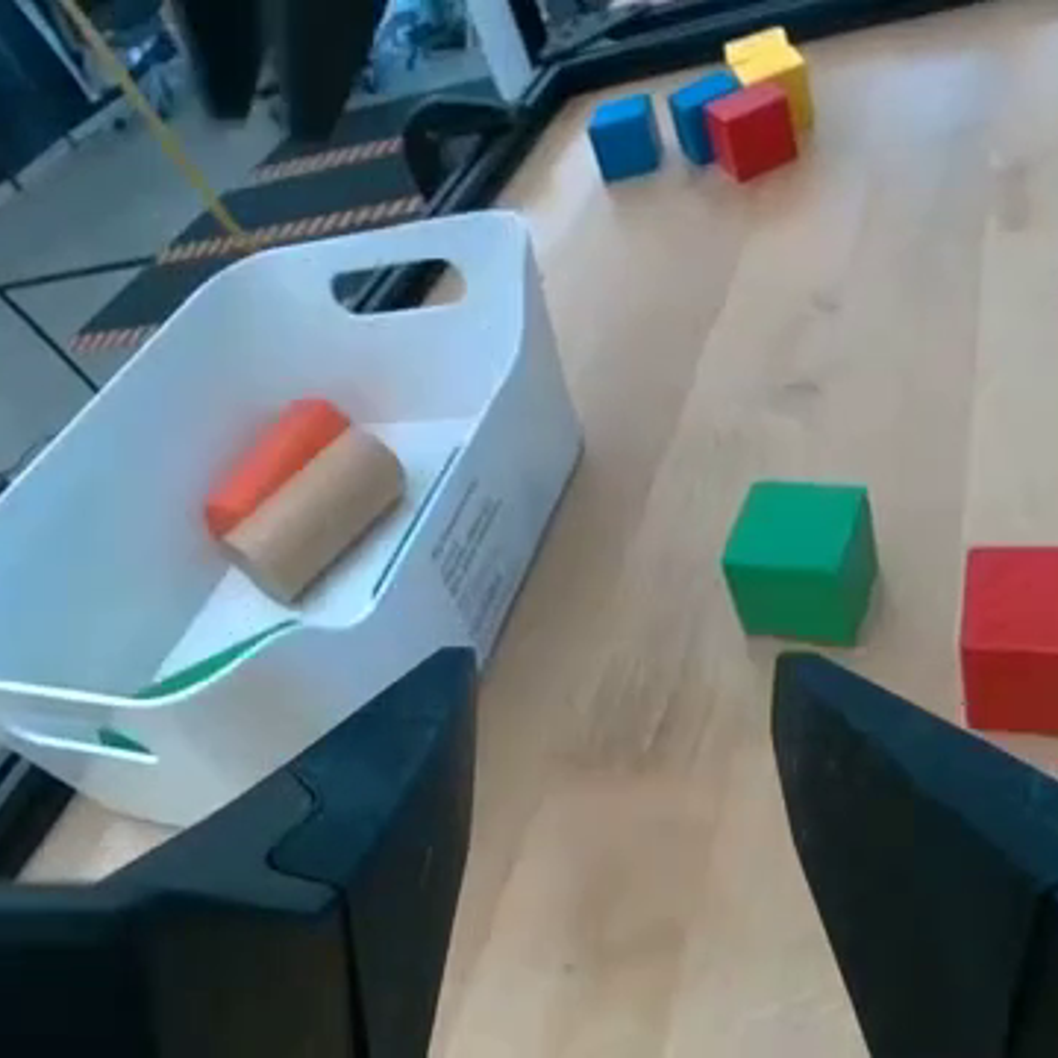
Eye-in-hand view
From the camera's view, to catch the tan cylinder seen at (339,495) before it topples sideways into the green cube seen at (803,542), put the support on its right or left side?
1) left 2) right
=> 2) right
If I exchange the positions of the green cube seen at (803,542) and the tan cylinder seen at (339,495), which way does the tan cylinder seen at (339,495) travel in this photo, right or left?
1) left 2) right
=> 2) right
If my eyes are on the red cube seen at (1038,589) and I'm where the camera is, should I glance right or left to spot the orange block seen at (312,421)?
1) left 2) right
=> 1) left
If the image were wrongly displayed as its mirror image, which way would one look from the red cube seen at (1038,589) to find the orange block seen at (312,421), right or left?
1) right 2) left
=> 1) right
